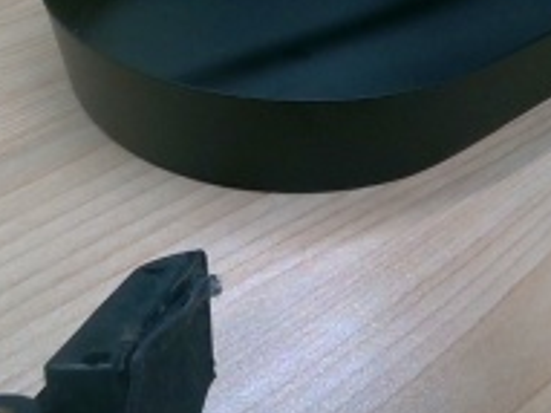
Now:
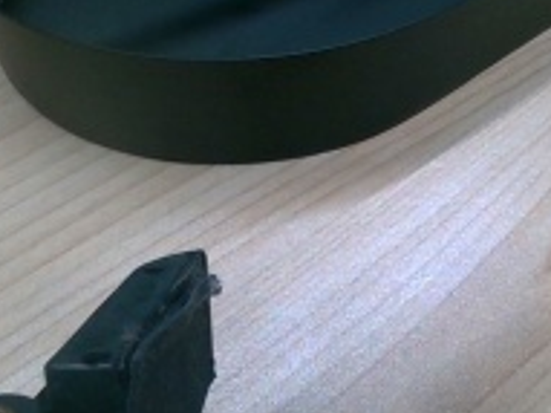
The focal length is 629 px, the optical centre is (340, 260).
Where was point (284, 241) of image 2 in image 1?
[332, 264]
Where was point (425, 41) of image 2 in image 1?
[465, 92]
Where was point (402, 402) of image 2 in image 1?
out of view
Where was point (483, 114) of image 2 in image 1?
[511, 158]
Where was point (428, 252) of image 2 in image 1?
[462, 280]
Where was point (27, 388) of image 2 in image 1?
hidden
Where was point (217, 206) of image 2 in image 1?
[272, 230]
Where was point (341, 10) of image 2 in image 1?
[383, 58]
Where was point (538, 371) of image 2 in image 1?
out of view
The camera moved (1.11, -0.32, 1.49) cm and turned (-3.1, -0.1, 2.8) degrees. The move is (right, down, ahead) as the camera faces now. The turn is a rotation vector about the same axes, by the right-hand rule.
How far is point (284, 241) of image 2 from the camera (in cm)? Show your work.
Match in image 1: (332, 264)
Lens distortion: small
Without the rotation = (332, 264) rotated by (3.1, 0.1, -2.8) degrees = (332, 230)
Shift in x = 332 - 284 = 48 px
Pixels from centre = 332 - 340 = -8 px
Depth = (focal length × move right - pixels from centre × move ahead) / shift = (629 × 1.11 - (-8) × 1.49) / 48 = (698.19 - (-11.92)) / 48 = 710.11 / 48 = 14.8 cm
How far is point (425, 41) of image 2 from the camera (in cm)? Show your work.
Match in image 1: (465, 92)
Lens distortion: small
Without the rotation = (465, 92) rotated by (3.1, 0.1, -2.8) degrees = (459, 49)
Shift in x = 459 - 425 = 34 px
Pixels from centre = 459 - 340 = 119 px
Depth = (focal length × move right - pixels from centre × move ahead) / shift = (629 × 1.11 - 119 × 1.49) / 34 = (698.19 - 177.31) / 34 = 520.88 / 34 = 15.3 cm
